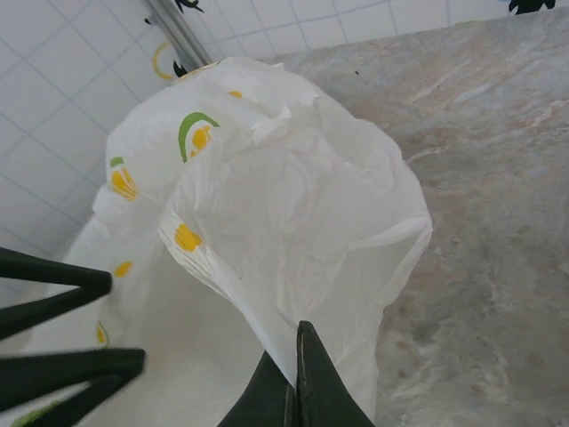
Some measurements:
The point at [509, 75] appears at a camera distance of 12.4 inches.
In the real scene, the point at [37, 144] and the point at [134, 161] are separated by 14.3 inches, point to point.
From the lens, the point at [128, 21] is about 24.2 inches away.
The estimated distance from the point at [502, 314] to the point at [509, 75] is 9.1 inches.
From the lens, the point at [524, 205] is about 9.4 inches away.
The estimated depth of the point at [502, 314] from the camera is 8.1 inches.
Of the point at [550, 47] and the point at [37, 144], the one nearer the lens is the point at [550, 47].
